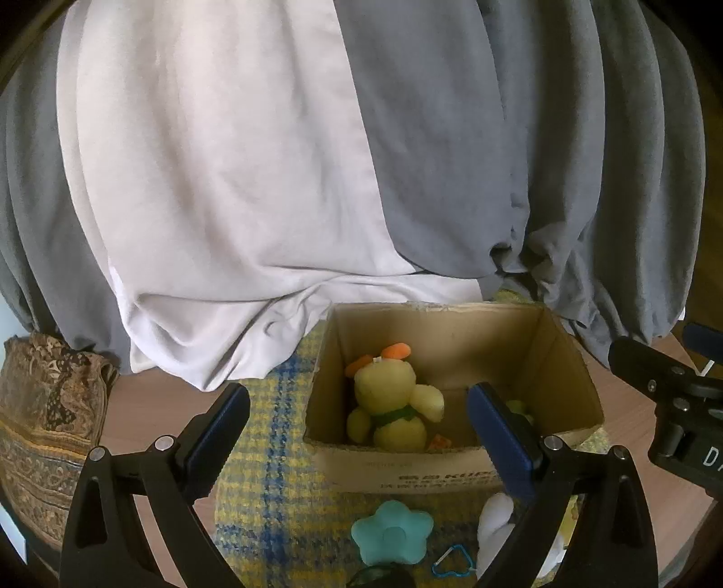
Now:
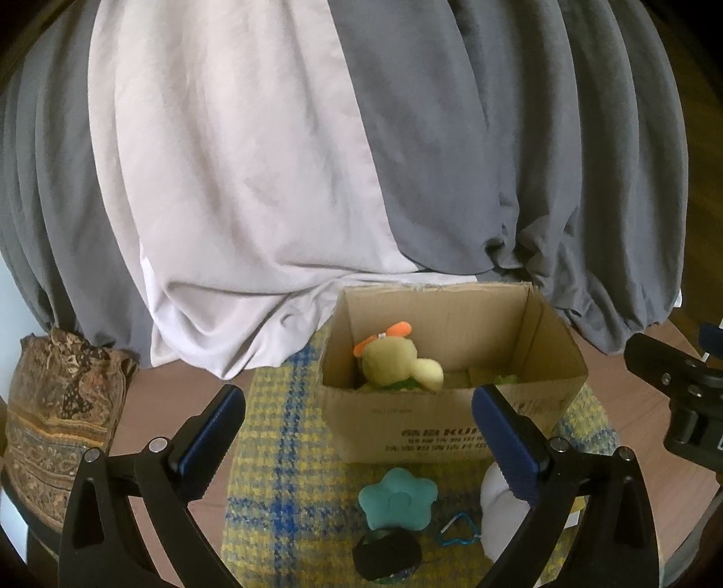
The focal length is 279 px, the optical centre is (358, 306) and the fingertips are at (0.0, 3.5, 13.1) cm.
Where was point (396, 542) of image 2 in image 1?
[390, 582]
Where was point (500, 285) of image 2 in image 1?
[511, 305]
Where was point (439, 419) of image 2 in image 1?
[438, 464]
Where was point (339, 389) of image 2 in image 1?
[330, 447]
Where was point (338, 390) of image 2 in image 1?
[329, 447]
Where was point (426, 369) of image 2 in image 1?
[425, 398]
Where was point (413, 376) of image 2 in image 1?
[411, 404]
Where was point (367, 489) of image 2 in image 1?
[360, 523]
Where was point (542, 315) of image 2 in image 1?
[556, 342]
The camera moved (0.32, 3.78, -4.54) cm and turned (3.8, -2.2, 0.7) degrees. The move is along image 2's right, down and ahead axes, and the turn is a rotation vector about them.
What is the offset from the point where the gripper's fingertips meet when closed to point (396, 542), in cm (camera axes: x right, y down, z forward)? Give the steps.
Same point in image 1: (390, 582)
Lens distortion: too large to triangulate
Depth ≈ 16.8 cm
Right of the camera ≈ 3.1 cm
Down from the camera ≈ 19.5 cm
From the fingertips = (right, down, depth) - fingertips = (3.1, 19.5, 16.8) - (0.0, 3.5, 13.1) = (3.1, 16.0, 3.7) cm
Between the fingers? no
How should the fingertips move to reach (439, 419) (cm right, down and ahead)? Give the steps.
Same point in image 1: (438, 464)
Lens distortion: too large to triangulate
Depth ≈ 20.7 cm
Right of the camera ≈ 6.6 cm
Down from the camera ≈ 9.2 cm
From the fingertips = (right, down, depth) - fingertips = (6.6, 9.2, 20.7) - (0.0, 3.5, 13.1) = (6.6, 5.7, 7.6) cm
Between the fingers? no
